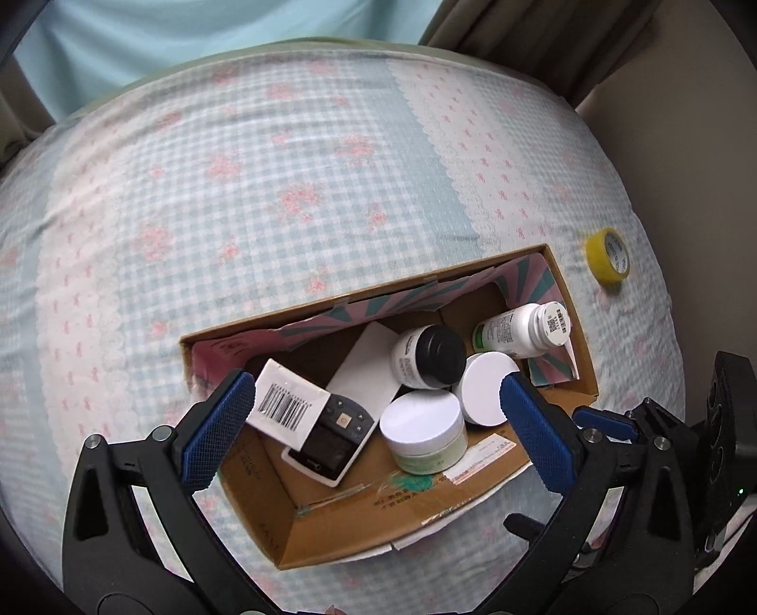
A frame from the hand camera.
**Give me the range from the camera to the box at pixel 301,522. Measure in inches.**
7.1 inches.

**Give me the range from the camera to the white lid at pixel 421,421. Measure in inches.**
8.4 inches.

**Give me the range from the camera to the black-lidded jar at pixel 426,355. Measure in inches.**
8.6 inches.

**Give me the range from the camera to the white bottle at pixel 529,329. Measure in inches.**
8.8 inches.

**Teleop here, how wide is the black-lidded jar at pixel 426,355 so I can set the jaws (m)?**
0.063 metres.

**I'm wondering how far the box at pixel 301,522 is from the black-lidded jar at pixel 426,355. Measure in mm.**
179 millimetres.

